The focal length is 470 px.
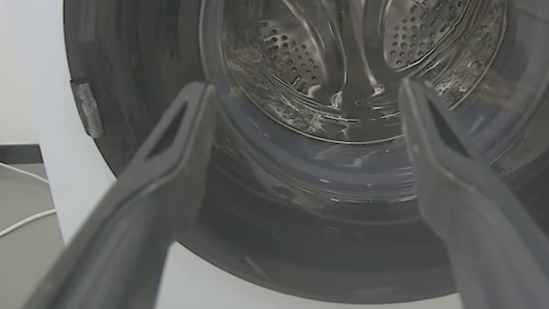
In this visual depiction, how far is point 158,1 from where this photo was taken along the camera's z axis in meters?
0.361

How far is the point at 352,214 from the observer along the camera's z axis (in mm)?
462

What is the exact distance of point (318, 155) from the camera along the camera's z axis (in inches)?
19.14

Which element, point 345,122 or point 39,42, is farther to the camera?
point 345,122

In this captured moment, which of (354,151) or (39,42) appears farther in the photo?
(354,151)

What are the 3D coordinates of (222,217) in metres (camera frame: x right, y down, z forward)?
(-0.046, 0.055, 0.448)

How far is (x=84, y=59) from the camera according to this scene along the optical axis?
0.369 m

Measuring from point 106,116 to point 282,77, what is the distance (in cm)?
15.8

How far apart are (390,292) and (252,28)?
281mm

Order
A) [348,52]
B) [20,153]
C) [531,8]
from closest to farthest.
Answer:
1. [531,8]
2. [348,52]
3. [20,153]

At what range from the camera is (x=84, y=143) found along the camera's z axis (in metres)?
0.445

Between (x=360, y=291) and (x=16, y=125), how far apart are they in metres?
0.989

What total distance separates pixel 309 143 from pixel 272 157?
4.6 centimetres

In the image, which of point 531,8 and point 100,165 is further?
point 100,165

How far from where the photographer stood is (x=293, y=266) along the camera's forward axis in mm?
472

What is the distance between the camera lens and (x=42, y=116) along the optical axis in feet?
1.421

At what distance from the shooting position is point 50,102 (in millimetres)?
426

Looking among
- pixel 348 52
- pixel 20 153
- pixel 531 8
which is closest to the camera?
pixel 531 8

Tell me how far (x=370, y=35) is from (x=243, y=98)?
13.1cm

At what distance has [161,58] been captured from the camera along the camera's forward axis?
1.272ft

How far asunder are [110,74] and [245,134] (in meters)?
0.133

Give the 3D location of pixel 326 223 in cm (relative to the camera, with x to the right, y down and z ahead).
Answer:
(4.9, 6.3, 46.2)

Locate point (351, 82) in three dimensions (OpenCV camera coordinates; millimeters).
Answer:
(74, -69, 455)
